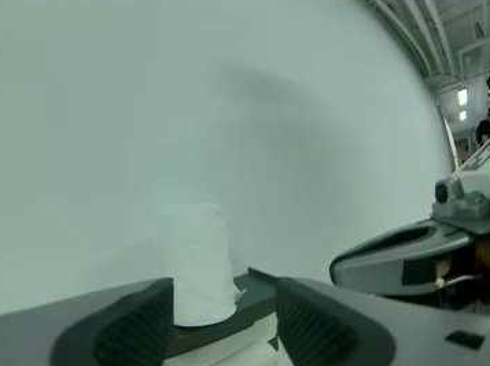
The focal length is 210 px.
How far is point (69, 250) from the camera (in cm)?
18.5
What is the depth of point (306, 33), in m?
0.486
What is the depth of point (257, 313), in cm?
18.3
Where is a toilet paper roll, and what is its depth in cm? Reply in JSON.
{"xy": [192, 235], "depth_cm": 16.9}
